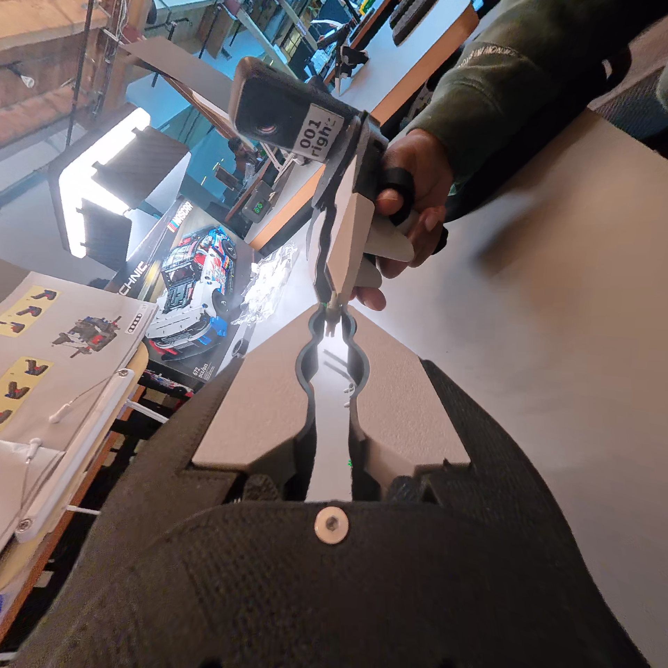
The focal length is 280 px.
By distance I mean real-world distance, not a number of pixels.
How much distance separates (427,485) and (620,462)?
0.433ft

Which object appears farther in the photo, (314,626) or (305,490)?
(305,490)

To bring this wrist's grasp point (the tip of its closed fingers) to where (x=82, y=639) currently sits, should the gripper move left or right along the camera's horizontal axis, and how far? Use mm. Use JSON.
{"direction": "left", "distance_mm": 34}

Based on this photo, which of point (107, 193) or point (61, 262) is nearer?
point (107, 193)

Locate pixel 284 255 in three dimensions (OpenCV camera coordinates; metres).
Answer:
(-0.116, -0.184, 0.654)

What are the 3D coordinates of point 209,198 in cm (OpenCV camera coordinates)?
(-201.7, -220.4, 455.7)

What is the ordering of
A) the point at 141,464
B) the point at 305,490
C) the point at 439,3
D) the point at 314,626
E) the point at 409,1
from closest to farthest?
the point at 314,626 < the point at 141,464 < the point at 305,490 < the point at 439,3 < the point at 409,1

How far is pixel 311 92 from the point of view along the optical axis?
7.90 inches

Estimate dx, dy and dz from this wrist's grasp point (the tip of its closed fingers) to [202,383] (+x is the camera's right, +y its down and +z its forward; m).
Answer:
(-0.292, 0.125, 0.468)

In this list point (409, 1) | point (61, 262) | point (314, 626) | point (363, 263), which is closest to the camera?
point (314, 626)

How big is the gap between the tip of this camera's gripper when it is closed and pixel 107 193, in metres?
0.511

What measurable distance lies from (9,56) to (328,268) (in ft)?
18.872

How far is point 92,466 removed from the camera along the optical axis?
1291 mm

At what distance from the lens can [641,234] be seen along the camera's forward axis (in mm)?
168

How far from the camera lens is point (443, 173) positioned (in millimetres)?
235

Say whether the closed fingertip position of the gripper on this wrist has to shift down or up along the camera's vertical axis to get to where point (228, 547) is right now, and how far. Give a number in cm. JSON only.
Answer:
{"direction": "down", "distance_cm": 5.0}

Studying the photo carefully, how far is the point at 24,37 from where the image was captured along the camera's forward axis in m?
2.918

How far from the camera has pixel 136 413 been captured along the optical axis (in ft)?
4.892

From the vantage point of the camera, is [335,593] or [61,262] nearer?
[335,593]

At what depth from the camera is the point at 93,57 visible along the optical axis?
4.139 m

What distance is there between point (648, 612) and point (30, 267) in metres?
5.629

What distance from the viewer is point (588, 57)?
0.743ft

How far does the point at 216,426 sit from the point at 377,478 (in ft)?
0.147

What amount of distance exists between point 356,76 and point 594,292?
1.238 meters

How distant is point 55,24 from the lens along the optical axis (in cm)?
319.8

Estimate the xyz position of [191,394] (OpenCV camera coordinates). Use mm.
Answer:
(-320, 135, 628)

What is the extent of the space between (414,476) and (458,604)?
0.075ft
